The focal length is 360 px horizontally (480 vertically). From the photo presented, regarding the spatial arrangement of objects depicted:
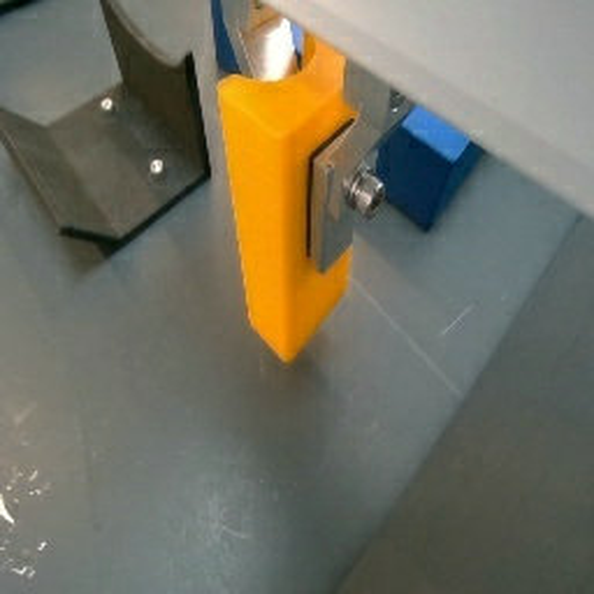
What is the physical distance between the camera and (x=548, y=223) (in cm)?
26.6

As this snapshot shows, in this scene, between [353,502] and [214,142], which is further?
[214,142]

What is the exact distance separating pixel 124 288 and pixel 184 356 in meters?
0.057

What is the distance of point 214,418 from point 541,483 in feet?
0.508

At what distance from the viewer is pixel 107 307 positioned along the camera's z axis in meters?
0.229

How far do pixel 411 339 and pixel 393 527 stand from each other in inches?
3.43

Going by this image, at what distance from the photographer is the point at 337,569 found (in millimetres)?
172

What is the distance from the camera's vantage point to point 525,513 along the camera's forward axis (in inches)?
5.53

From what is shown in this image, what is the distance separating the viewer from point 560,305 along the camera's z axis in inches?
8.23

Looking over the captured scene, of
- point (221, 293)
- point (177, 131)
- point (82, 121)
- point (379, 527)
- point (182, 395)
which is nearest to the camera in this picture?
point (379, 527)

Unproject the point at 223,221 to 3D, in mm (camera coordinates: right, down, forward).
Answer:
(-48, -41, 260)

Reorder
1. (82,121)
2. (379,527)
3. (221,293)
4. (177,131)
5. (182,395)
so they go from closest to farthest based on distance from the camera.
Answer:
(379,527)
(182,395)
(221,293)
(177,131)
(82,121)

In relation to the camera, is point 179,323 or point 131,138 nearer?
point 179,323

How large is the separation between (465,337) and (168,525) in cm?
18.9

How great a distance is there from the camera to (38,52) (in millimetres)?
344

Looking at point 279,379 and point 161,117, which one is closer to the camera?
point 279,379

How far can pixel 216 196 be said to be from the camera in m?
0.271

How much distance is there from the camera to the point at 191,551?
0.174m

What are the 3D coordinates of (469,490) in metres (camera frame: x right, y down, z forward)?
(0.080, 0.065, 0.160)

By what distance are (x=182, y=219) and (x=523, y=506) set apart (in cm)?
23.2

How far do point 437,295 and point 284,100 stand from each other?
0.530 feet

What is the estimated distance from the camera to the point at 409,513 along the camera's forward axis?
16.9 centimetres

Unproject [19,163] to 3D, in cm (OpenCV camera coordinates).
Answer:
(-17.3, -6.4, 22.9)
